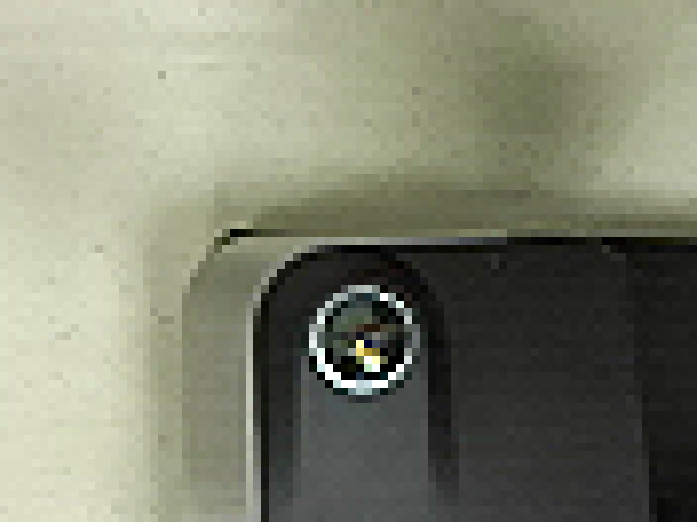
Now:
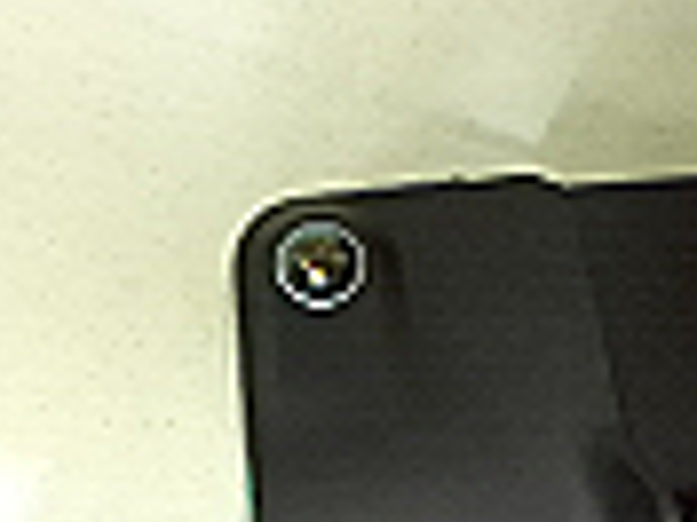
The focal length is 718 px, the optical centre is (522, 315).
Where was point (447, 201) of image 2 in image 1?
[503, 264]
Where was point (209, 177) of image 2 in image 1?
[141, 111]
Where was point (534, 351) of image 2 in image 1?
[580, 453]
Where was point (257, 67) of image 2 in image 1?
out of view
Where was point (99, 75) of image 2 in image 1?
out of view
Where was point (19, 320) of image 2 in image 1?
out of view
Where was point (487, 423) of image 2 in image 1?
out of view
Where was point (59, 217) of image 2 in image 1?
out of view
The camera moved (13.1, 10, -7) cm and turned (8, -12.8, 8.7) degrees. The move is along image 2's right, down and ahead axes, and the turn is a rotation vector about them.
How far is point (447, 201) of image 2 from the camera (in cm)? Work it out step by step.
In image 1: (503, 264)
Lens distortion: small
With the camera's turn undone = (503, 264) rotated by (-8, 12.8, -8.7) degrees = (665, 356)
Disparity in x = 665 − 447 = 218 px
Pixels from centre = 665 − 522 = 143 px
Depth = (focal length × move right − pixels from centre × move ahead) / disparity = (718 × 13.1 − 143 × (-7)) / 218 = (9405.8 − (-1001)) / 218 = 10406.8 / 218 = 47.7 cm
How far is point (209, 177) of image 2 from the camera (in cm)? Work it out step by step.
In image 1: (141, 111)
Lens distortion: small
With the camera's turn undone = (141, 111) rotated by (-8, 12.8, -8.7) degrees = (318, 270)
Disparity in x = 318 − 209 = 109 px
Pixels from centre = 318 − 522 = -204 px
Depth = (focal length × move right − pixels from centre × move ahead) / disparity = (718 × 13.1 − (-204) × (-7)) / 109 = (9405.8 − 1428) / 109 = 7977.8 / 109 = 73.2 cm
